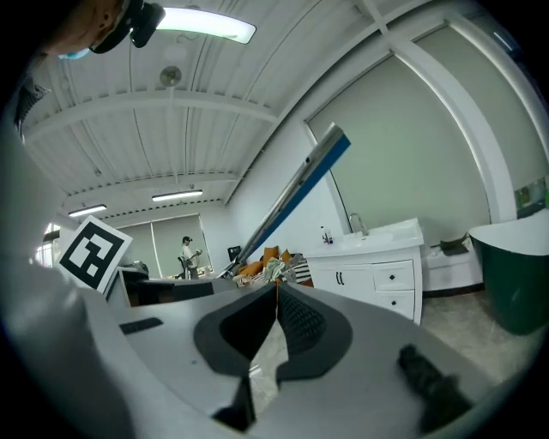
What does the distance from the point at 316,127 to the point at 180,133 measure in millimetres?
2074

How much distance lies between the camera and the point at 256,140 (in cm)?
223.9

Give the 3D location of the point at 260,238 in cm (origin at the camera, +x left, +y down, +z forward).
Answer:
(1.5, 1.8, 11.4)

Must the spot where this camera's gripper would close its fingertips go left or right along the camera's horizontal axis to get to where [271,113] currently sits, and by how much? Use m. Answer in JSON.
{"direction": "left", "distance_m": 0.075}

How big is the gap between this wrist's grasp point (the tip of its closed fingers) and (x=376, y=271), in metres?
1.04

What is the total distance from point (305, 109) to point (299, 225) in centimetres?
175.8

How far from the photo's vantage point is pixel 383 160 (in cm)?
107.2

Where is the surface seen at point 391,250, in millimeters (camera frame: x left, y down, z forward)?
(-749, 206, 671)

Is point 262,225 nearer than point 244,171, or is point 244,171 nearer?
point 262,225

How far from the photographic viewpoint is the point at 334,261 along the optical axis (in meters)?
1.05

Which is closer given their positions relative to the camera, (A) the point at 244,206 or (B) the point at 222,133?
(B) the point at 222,133

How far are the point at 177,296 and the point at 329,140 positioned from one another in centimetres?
16.5

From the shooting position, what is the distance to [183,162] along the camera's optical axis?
7.104ft

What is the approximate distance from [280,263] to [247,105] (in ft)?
7.92

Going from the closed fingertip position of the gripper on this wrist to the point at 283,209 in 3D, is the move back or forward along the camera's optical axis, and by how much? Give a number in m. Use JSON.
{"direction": "back", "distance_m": 0.019}

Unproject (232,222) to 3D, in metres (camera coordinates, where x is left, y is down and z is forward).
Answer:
(1.695, 0.123, 4.739)

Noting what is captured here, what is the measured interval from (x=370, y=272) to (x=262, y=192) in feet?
7.71

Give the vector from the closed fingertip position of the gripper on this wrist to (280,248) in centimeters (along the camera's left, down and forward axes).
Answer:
(-7.0, 52.3, 242.3)

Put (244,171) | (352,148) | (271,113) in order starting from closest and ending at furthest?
(352,148)
(271,113)
(244,171)

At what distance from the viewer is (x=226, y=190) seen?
4.19 m

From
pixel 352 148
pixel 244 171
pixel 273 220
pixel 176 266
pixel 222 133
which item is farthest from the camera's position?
pixel 176 266

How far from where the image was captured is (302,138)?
165.4 cm

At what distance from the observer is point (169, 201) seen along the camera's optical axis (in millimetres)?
3413

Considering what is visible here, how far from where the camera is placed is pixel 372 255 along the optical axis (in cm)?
78.2

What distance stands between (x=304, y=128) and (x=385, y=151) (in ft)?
3.72

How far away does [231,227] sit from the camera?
15.333 feet

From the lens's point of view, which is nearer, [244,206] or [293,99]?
[293,99]
